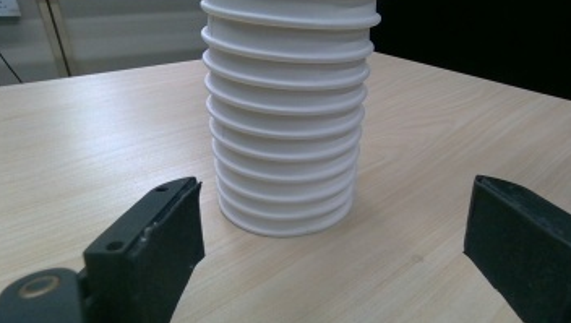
Prompt: In terms of depth, which comes first from the camera: the point at (146, 312) or the point at (250, 172)?
[1] the point at (146, 312)
[2] the point at (250, 172)
Response: [1] the point at (146, 312)

Prompt: Work out how far the point at (146, 312) is from the point at (336, 268).
[1] 12.2 cm
[2] 5.8 cm
Response: [1] 12.2 cm

Prompt: Depth comparison between the point at (138, 104) and the point at (331, 224): which is farther?
[1] the point at (331, 224)
[2] the point at (138, 104)
Response: [2] the point at (138, 104)

Prompt: Camera distance of the point at (226, 197)?
[1] 4.5 cm
[2] 9.6 cm
[3] 20.2 cm
Response: [3] 20.2 cm

Prompt: Tell me how far into the scene the point at (166, 85) sits, measured from the camera.
[1] 63.7 cm
[2] 43.1 cm
Response: [2] 43.1 cm

